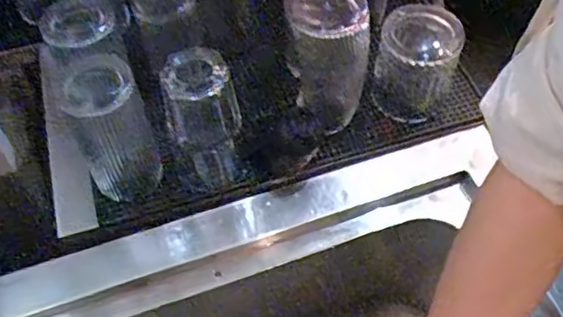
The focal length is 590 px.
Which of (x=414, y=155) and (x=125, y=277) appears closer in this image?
(x=125, y=277)

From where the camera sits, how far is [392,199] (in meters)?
0.607

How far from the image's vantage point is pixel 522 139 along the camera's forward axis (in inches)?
14.49

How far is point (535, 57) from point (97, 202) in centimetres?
41.9

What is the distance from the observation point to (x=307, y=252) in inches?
23.19

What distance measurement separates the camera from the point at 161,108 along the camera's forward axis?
0.540 meters

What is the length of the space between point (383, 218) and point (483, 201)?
0.193 metres

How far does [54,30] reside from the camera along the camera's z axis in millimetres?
540

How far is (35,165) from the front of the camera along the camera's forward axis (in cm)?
86.5

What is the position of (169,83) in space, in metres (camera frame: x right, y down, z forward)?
(-0.094, -0.063, 0.497)

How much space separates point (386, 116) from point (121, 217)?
0.966 ft

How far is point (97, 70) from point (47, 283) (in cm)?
20.4

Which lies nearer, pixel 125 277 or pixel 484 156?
pixel 125 277

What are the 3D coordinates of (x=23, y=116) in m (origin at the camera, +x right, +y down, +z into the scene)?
(-0.358, -0.058, 0.820)

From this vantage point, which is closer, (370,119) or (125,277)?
(125,277)

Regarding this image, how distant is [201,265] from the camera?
0.568 meters

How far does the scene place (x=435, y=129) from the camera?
2.111ft

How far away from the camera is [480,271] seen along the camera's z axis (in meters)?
0.413

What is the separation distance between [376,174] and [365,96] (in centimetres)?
8.3

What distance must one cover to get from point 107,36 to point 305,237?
0.269 metres

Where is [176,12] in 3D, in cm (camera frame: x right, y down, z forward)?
(-10.8, -15.0, 61.0)
